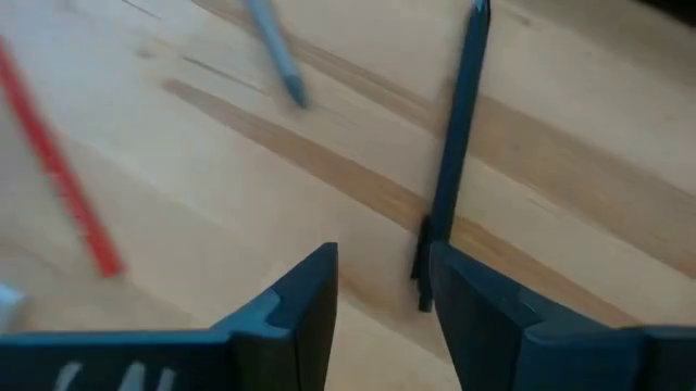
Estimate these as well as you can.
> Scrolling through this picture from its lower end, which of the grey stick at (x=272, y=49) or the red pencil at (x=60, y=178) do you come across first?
the red pencil
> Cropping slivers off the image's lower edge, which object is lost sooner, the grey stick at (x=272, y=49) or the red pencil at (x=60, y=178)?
the red pencil
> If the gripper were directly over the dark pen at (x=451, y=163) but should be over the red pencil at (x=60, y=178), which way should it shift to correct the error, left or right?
left
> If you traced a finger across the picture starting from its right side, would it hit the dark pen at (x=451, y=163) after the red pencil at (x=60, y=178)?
no
